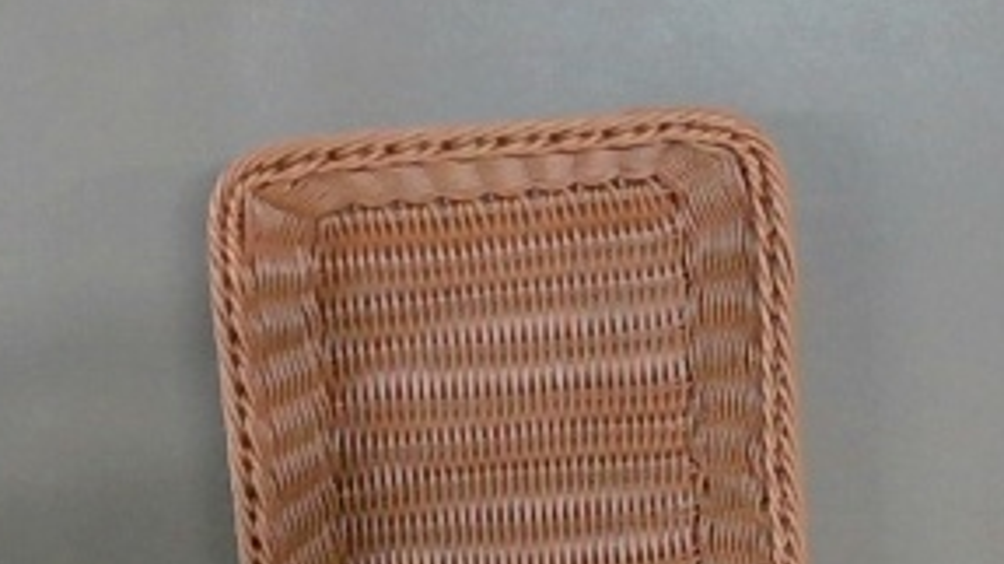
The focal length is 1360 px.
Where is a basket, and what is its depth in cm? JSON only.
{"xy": [512, 338], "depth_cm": 63.1}
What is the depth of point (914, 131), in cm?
61.9
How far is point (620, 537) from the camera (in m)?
0.640
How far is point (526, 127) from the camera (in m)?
0.572
